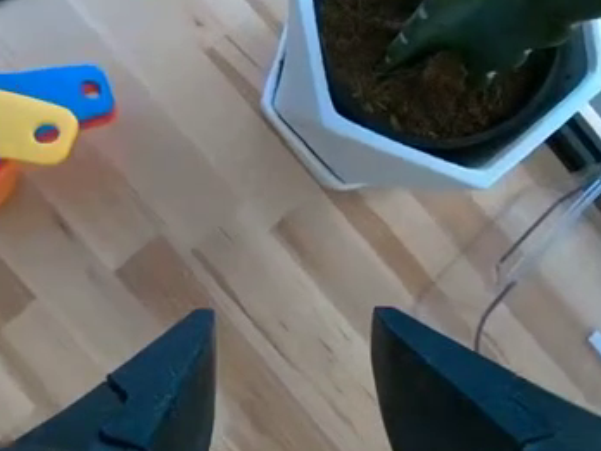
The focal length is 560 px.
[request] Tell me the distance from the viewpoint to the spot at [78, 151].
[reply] Somewhere near 337mm.
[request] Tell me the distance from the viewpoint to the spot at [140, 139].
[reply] Somewhere near 346mm.
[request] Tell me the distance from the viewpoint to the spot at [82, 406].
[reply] Somewhere near 65mm.
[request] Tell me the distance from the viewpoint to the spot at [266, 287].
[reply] Somewhere near 357mm.
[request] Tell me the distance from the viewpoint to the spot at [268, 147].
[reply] Somewhere near 362mm.
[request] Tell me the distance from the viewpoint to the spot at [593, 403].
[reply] Somewhere near 397mm.
